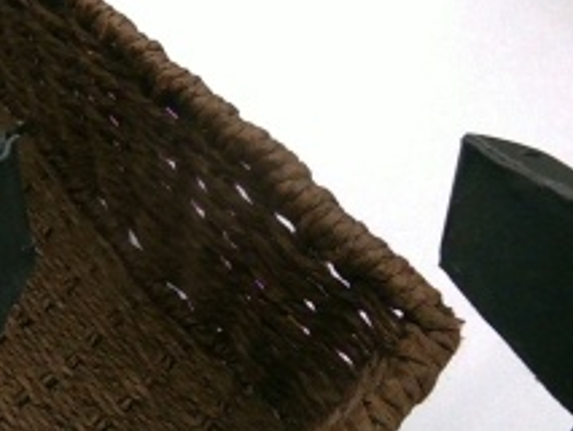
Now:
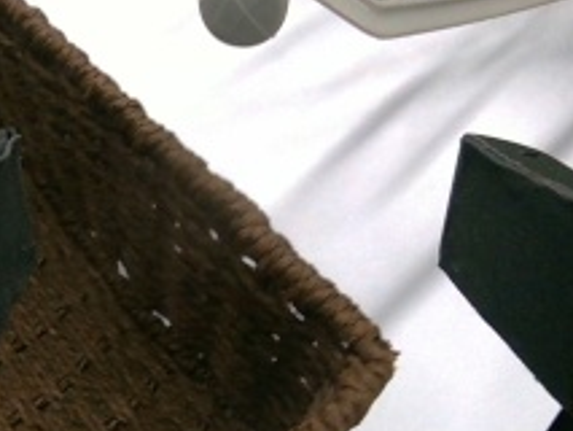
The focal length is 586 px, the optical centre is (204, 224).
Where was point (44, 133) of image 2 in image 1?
[50, 90]
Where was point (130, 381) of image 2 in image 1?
[144, 357]
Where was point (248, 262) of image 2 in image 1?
[284, 222]
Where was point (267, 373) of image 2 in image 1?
[298, 346]
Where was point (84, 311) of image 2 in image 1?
[94, 283]
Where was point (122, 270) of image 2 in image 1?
[134, 240]
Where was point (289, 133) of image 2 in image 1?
[307, 97]
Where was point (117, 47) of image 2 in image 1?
[123, 6]
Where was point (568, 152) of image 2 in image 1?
out of view
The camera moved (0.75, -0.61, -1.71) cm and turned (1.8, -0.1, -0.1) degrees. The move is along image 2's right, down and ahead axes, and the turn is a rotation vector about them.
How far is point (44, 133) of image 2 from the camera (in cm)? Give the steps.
Match in image 1: (50, 90)
Lens distortion: small
Corrected for the turn = (50, 90) rotated by (-1.8, 0.1, 0.1) degrees = (52, 109)
Shift in y = 109 − 133 = -24 px
Pixels from centre = 109 − 224 = -115 px
Depth = (focal length × move down − pixels from centre × move ahead) ÷ shift = (586 × (-0.61) − (-115) × (-1.71)) ÷ (-24) = (-357.46 − 196.65) ÷ (-24) = -554.11 ÷ (-24) = 23.1 cm
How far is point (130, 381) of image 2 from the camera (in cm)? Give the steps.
Match in image 1: (144, 357)
Lens distortion: small
Corrected for the turn = (144, 357) rotated by (-1.8, 0.1, 0.1) degrees = (144, 376)
Shift in x = 144 − 130 = 14 px
Pixels from centre = 144 − 204 = -60 px
Depth = (focal length × move right − pixels from centre × move ahead) ÷ shift = (586 × 0.75 − (-60) × (-1.71)) ÷ 14 = (439.5 − 102.6) ÷ 14 = 336.9 ÷ 14 = 24.1 cm
